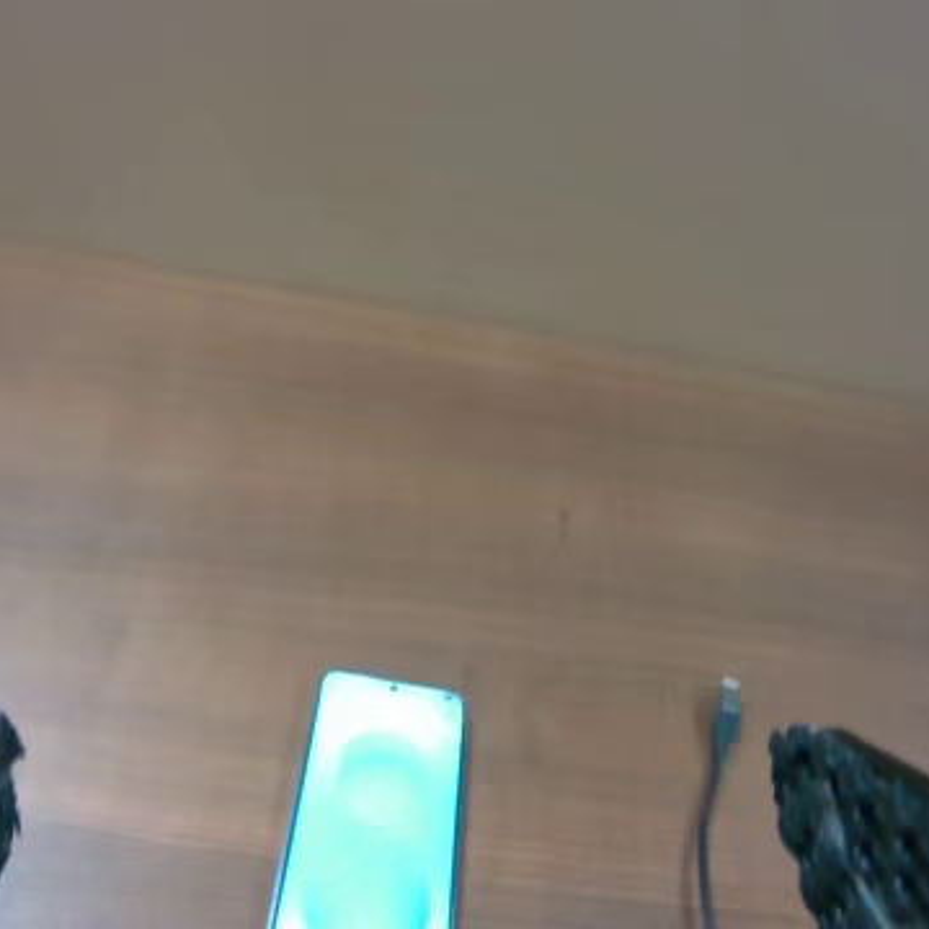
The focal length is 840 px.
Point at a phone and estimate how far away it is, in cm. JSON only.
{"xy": [367, 876], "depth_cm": 33.2}
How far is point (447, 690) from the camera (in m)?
0.400
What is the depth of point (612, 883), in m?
0.350
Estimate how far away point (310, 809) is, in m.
0.346
